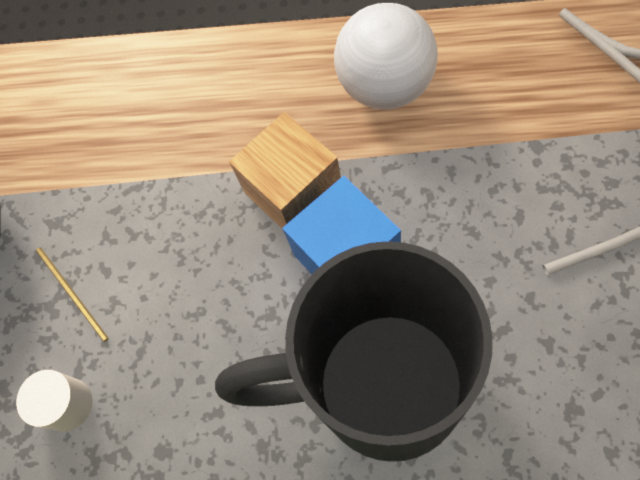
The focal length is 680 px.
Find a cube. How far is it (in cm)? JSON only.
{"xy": [285, 169], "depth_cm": 34.3}
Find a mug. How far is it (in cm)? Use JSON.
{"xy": [377, 351], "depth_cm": 34.1}
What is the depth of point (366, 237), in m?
0.324
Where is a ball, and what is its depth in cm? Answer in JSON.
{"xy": [385, 56], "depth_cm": 34.8}
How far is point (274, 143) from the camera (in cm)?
34.9
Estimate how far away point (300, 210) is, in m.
0.354
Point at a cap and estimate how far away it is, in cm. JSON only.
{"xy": [54, 401], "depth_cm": 32.7}
